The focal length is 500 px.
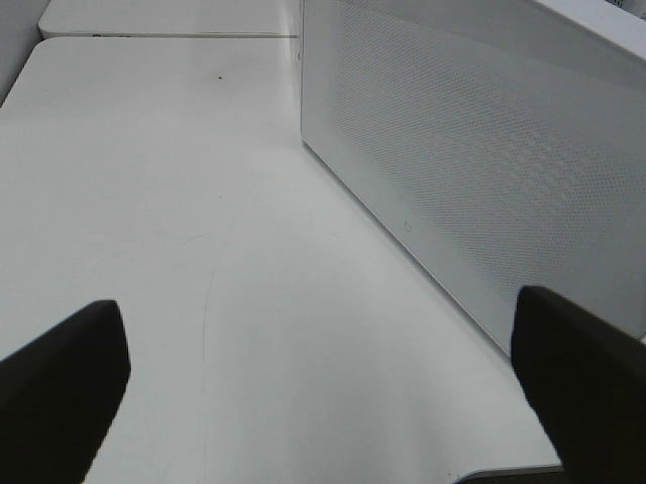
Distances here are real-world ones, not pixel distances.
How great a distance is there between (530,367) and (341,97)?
0.36 metres

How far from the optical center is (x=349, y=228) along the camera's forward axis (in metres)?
0.48

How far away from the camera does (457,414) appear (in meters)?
0.37

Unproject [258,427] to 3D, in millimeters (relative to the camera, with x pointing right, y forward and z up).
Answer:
(-45, 359, -148)

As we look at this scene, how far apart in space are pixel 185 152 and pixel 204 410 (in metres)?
0.28

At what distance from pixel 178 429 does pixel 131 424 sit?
0.03 meters

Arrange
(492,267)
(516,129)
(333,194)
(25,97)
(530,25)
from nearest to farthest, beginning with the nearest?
(530,25) → (516,129) → (492,267) → (333,194) → (25,97)

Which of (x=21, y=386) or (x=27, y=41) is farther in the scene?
(x=27, y=41)

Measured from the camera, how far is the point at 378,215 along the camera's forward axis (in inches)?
18.95

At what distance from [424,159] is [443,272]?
4.17 inches

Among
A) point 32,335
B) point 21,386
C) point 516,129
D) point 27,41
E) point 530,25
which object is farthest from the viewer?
point 27,41

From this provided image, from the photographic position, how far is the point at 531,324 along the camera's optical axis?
113mm

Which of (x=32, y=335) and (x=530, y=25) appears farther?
(x=32, y=335)

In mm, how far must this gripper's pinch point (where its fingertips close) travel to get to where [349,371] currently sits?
282

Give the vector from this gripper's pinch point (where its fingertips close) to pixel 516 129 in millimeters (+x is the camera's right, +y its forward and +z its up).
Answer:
(116, 178, 86)

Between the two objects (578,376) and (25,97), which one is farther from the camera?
(25,97)

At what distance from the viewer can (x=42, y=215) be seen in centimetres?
47.8

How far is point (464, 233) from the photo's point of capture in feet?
1.24

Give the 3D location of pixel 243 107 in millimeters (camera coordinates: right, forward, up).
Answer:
(-93, 601, 136)

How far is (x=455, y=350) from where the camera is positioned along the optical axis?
40.4cm

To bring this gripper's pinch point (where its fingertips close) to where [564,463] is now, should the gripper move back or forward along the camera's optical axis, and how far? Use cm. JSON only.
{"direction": "back", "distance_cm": 1.8}

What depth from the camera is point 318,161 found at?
21.38 inches

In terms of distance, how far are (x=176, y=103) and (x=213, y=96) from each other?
1.78 inches

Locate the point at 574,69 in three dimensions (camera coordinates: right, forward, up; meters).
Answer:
(0.127, 0.252, 0.076)

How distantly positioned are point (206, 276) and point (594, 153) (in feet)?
1.03

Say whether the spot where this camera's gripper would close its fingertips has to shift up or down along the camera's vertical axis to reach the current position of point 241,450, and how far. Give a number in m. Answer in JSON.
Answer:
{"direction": "down", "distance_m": 0.128}

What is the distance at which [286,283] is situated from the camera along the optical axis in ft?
1.44
